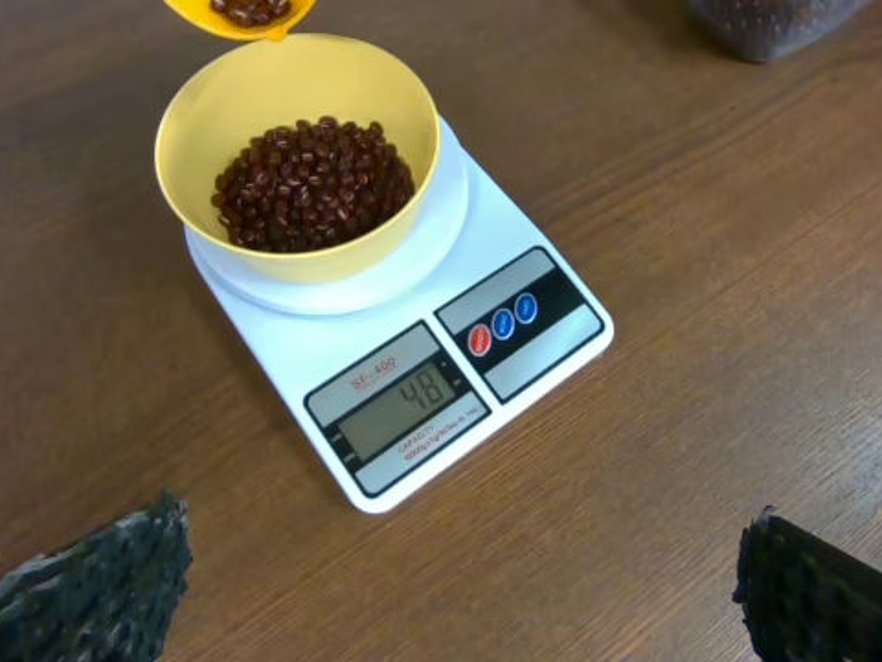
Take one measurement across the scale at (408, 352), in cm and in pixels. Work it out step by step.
Real size ≈ 15.1 cm
Edge pixels: (272, 382), (517, 210)
Apparent size = √((517 − 272)² + (382 − 210)²) = 299 px
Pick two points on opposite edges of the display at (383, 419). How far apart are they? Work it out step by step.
Real size ≈ 5.1 cm
Edge pixels: (351, 442), (443, 378)
Apparent size = √((443 − 351)² + (442 − 378)²) = 112 px
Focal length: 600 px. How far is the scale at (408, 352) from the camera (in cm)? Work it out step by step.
Depth = focal length × real size ÷ apparent size = 600 × 15.1 ÷ 299 = 30.3 cm
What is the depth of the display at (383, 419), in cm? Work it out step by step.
Depth = focal length × real size ÷ apparent size = 600 × 5.1 ÷ 112 = 27.3 cm
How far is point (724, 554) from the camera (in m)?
0.27
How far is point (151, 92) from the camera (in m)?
0.37
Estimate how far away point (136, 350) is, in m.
0.30
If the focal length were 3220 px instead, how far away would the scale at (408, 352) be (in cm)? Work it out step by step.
Depth = focal length × real size ÷ apparent size = 3220 × 15.1 ÷ 299 = 162.6 cm
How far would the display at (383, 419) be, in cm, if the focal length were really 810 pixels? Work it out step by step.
Depth = focal length × real size ÷ apparent size = 810 × 5.1 ÷ 112 = 36.9 cm
